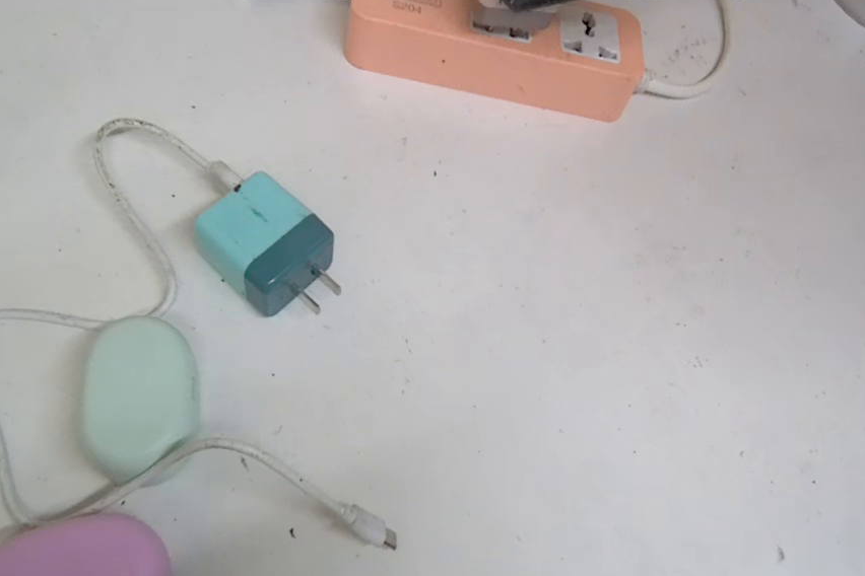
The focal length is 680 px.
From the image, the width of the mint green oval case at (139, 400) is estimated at 4.0cm.
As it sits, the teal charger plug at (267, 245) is 2.7cm tall.
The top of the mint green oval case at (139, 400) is 2.3cm above the work surface.
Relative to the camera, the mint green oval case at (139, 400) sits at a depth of 24.6cm.
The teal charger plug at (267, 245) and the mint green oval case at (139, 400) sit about 7.5cm from each other.
